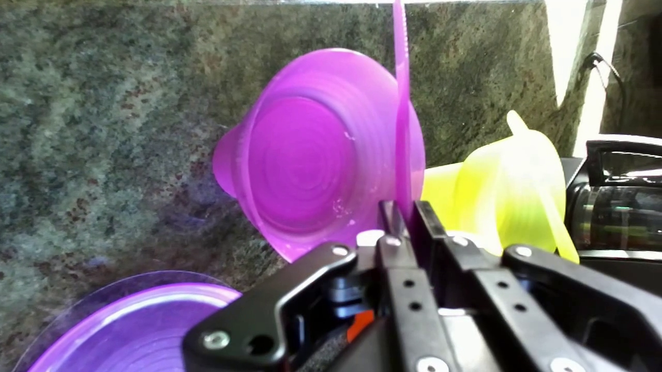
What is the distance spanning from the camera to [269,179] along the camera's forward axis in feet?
0.72

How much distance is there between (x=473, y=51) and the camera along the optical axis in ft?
1.58

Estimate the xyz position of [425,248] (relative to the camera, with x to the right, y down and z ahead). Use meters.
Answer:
(0.034, 0.023, 0.142)

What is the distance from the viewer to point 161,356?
0.27 meters

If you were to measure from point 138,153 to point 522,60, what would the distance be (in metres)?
0.53

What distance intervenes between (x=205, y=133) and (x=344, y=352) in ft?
0.77

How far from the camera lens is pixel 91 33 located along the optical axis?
0.794ft

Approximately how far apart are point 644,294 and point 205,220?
0.26m

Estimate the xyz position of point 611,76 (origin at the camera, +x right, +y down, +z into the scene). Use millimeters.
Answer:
(541, -217, 742)

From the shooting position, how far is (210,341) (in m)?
0.08

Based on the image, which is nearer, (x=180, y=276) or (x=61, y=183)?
(x=61, y=183)

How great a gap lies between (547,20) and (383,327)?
0.67 m

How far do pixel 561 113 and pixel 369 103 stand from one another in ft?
1.76

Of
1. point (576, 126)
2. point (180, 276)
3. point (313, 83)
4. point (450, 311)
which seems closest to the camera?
point (450, 311)

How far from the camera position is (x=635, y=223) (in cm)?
50.8

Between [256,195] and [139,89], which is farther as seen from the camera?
[139,89]

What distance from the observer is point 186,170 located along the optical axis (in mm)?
277

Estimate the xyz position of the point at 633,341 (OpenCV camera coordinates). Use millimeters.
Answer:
(73, 38, 93)

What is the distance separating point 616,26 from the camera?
757 mm

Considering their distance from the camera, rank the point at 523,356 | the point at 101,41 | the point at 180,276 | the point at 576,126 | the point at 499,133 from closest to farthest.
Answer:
the point at 523,356
the point at 101,41
the point at 180,276
the point at 499,133
the point at 576,126

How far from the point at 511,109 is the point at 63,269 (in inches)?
21.23

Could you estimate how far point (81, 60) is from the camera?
0.784 ft

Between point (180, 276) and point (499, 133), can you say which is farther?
point (499, 133)
